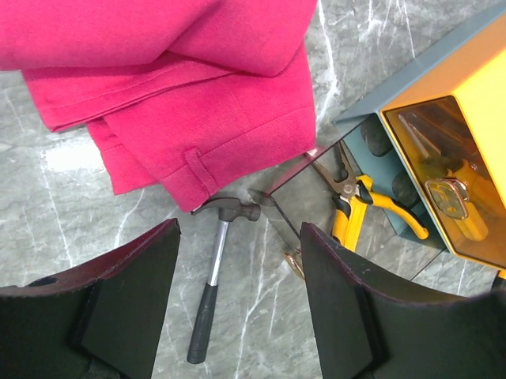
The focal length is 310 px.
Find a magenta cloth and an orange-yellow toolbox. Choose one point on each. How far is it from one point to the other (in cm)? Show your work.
Magenta cloth: at (198, 87), depth: about 26.9 cm
Orange-yellow toolbox: at (462, 126), depth: about 20.1 cm
Offset across the image: about 19.2 cm
Depth offset = 26.9 - 20.1 = 6.8 cm
Total distance = sqrt(offset across the image^2 + depth offset^2) = sqrt(19.2^2 + 6.8^2) = 20.4 cm
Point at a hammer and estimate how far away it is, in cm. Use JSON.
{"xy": [212, 272], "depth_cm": 29.9}
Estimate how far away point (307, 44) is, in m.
0.315
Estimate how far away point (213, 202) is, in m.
0.288
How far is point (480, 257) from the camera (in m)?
0.268
